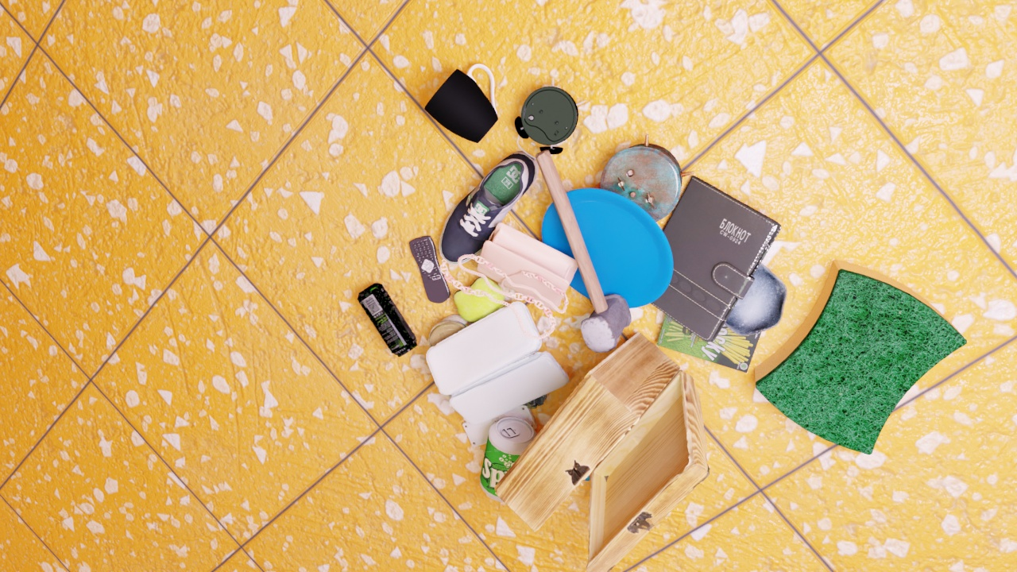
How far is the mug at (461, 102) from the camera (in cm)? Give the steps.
Edge pixels: (489, 68), (441, 125)
Real span ≈ 11.8 cm
Span in the image = sqrt((489 - 441)^2 + (125 - 68)^2) = 75 px
Focal length ≈ 730 px
Distance = focal length * real span / span in the image = 730 * 11.8 / 75 = 114.9 cm
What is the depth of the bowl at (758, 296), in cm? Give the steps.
Edge pixels: (772, 272), (736, 332)
Real span ≈ 10.8 cm
Span in the image = sqrt((772 - 736)^2 + (332 - 272)^2) = 70 px
Distance = focal length * real span / span in the image = 730 * 10.8 / 70 = 112.6 cm
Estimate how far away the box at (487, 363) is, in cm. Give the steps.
Edge pixels: (438, 390), (540, 336)
Real span ≈ 19.7 cm
Span in the image = sqrt((540 - 438)^2 + (390 - 336)^2) = 115 px
Distance = focal length * real span / span in the image = 730 * 19.7 / 115 = 125.1 cm
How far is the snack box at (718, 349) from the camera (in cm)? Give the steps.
Edge pixels: (661, 326), (753, 353)
Real span ≈ 15.5 cm
Span in the image = sqrt((753 - 661)^2 + (353 - 326)^2) = 96 px
Distance = focal length * real span / span in the image = 730 * 15.5 / 96 = 117.9 cm
